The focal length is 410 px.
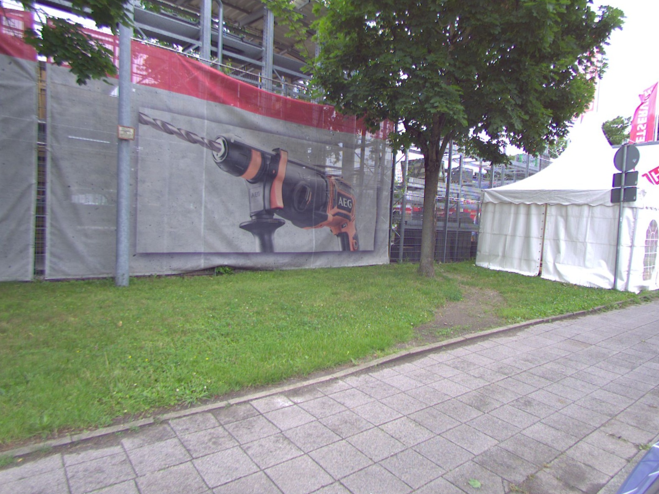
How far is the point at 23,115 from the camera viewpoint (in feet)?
20.9

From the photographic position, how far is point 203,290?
256 inches

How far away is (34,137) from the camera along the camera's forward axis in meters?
6.47

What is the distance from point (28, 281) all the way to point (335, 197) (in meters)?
6.30

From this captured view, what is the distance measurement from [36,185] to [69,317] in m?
3.54

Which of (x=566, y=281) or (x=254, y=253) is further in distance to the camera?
(x=566, y=281)

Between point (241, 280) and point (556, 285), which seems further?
point (556, 285)

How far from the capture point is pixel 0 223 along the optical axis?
6.29 m

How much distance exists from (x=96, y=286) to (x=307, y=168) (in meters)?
5.00

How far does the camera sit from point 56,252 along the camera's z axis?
6.77m

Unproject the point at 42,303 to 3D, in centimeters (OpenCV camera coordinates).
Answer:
(-360, 68, 522)

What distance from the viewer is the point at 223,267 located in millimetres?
8504

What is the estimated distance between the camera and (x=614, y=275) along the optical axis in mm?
9599

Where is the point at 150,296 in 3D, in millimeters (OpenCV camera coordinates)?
(-2567, 685, 5962)

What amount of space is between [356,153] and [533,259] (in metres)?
5.56

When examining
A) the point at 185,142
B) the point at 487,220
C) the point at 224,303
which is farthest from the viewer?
the point at 487,220

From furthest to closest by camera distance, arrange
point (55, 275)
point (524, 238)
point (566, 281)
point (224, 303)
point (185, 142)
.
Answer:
point (524, 238)
point (566, 281)
point (185, 142)
point (55, 275)
point (224, 303)

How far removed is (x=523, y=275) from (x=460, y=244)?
3.99 m

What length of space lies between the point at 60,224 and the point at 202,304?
3031mm

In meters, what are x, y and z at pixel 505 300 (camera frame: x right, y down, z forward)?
(3.21, 0.94, 7.49)

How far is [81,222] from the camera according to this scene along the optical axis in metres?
6.96

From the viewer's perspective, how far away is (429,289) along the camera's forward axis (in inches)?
293
